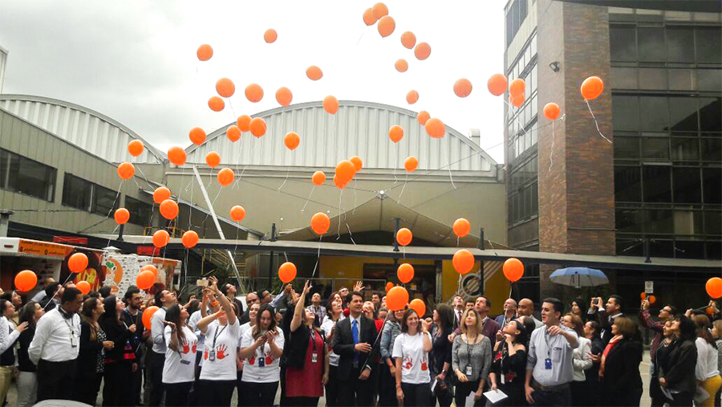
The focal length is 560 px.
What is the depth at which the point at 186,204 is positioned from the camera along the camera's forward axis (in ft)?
67.9

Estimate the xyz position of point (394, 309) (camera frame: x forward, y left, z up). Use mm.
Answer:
(6070, -362, -1152)

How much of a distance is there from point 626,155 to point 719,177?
9.55 feet

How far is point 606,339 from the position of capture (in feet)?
22.5

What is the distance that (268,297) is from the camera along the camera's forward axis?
821 cm

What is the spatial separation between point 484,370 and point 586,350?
1075mm

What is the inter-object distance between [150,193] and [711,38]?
21.3 meters

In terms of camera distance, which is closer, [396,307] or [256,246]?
[396,307]

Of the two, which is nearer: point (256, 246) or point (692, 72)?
point (256, 246)

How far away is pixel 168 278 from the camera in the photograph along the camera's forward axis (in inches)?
537

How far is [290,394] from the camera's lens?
5598 millimetres

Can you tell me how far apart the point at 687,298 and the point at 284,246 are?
12437 millimetres

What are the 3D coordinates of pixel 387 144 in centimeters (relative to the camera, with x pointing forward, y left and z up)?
(2473, -119, 263)

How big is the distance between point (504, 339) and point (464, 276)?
1401cm

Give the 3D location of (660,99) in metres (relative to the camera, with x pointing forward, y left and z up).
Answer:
(17.64, -9.47, 3.30)

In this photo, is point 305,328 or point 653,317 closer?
point 305,328

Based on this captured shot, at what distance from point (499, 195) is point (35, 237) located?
1698 cm

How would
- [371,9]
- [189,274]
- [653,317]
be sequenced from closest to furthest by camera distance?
[371,9] → [653,317] → [189,274]

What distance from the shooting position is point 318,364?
5699 mm

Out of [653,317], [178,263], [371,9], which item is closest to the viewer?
[371,9]

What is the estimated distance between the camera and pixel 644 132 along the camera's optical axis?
57.8 feet

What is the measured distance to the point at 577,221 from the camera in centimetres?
1711

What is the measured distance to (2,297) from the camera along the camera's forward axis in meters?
6.28
